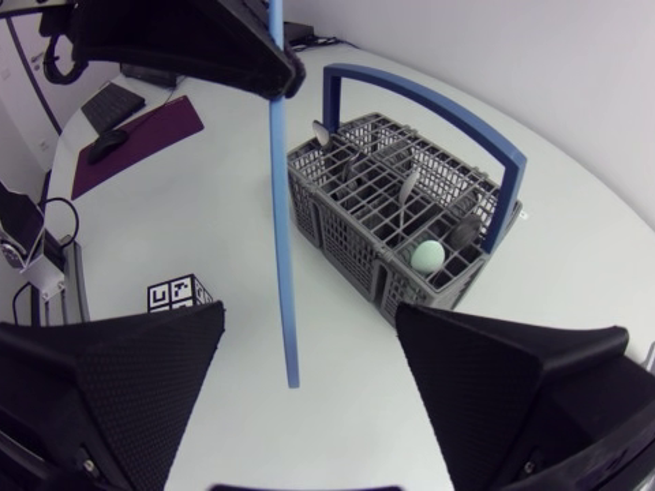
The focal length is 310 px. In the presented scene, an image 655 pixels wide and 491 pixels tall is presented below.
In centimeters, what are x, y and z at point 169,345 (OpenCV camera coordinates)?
(-3.8, 2.5, 6.6)

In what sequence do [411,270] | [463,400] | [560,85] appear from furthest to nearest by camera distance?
[560,85], [411,270], [463,400]

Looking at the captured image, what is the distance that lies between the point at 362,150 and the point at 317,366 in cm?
23.1

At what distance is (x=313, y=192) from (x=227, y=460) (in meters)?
0.285

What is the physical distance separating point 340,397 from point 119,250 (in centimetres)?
39.4

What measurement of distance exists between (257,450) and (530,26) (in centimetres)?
80.5

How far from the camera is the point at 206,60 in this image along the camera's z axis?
0.077 m

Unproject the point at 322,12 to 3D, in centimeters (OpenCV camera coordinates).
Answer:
(-0.7, -80.5, 85.7)

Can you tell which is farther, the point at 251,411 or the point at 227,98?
the point at 227,98

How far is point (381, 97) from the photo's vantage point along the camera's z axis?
0.619 meters

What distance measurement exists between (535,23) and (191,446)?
33.74 inches

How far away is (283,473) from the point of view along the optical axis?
240 millimetres

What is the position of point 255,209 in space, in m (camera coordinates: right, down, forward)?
(-0.105, -0.053, 0.443)

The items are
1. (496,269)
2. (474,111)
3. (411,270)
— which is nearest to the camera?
(411,270)

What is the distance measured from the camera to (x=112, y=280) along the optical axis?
0.382 m

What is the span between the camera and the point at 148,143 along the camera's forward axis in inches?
23.23

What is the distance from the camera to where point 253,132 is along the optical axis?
566 mm

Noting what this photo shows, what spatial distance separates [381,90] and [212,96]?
0.428m

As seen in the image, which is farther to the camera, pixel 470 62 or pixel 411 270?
pixel 470 62

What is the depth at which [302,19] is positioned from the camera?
96.4cm

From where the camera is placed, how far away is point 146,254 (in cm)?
40.8

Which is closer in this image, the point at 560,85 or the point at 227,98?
the point at 560,85

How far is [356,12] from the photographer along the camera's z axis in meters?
0.747
